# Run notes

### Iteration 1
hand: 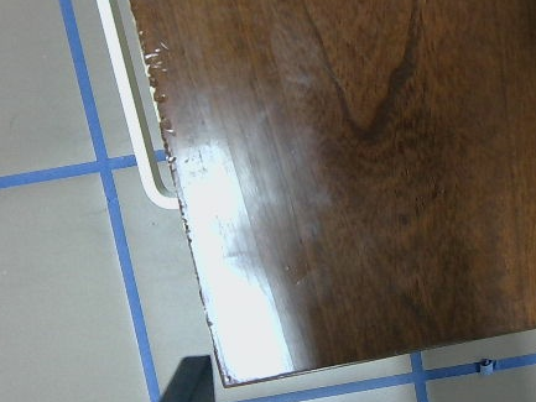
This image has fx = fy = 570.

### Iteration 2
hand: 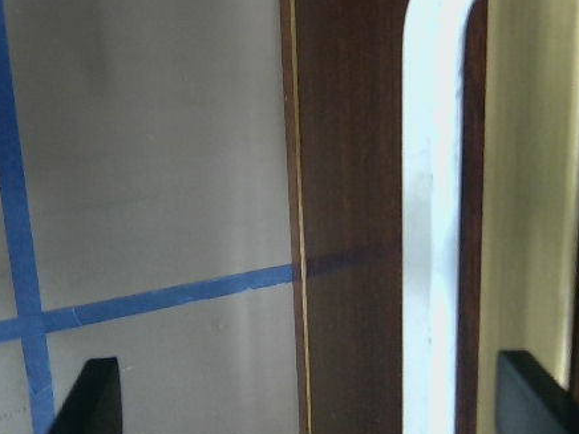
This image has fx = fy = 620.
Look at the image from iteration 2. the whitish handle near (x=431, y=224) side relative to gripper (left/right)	Right
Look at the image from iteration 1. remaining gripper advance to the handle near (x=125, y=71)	0.19 m
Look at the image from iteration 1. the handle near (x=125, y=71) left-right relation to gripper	Left
